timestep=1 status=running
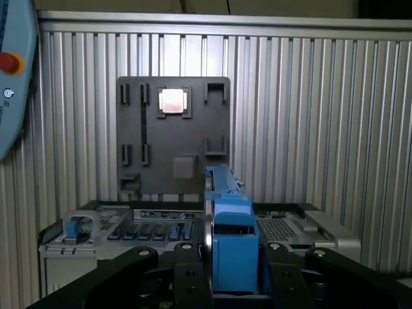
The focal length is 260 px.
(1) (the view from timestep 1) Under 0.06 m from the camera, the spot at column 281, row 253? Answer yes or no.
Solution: No
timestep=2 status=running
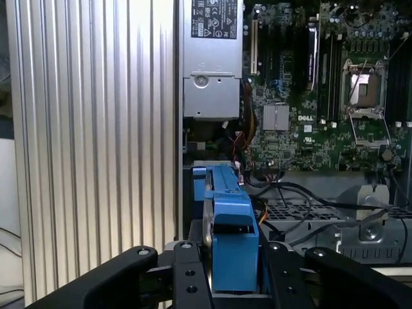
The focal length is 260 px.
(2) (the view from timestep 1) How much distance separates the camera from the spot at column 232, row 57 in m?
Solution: 0.466 m
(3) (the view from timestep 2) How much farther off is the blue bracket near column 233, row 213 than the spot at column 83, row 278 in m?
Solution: 0.025 m
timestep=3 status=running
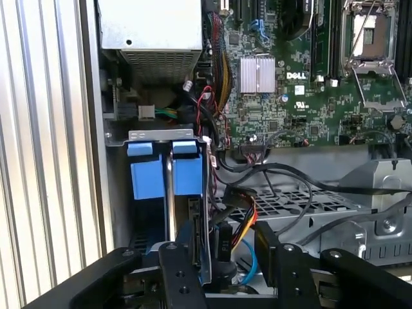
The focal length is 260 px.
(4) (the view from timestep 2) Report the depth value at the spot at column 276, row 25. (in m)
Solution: 0.422 m
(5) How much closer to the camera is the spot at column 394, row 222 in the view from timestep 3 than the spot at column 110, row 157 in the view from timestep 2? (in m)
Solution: 0.168 m
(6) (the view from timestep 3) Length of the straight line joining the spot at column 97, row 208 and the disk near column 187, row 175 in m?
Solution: 0.207 m
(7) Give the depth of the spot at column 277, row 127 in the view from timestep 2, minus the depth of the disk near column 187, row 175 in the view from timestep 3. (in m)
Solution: 0.248 m
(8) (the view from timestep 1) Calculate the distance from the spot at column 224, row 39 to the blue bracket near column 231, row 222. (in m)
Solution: 0.421 m
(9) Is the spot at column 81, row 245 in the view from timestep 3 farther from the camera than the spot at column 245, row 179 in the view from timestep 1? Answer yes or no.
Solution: No
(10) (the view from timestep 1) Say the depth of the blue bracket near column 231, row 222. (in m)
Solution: 0.127 m
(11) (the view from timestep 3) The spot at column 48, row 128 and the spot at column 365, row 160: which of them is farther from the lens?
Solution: The spot at column 365, row 160
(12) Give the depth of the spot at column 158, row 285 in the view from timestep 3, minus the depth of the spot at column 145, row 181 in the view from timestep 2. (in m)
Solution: -0.358 m
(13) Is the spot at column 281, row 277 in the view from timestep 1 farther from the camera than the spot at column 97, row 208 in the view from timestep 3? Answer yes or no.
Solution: No
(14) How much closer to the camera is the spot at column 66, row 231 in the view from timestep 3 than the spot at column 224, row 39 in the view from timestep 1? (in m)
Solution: 0.133 m
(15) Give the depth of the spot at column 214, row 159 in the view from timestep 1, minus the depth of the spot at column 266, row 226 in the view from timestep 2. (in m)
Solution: 0.106 m
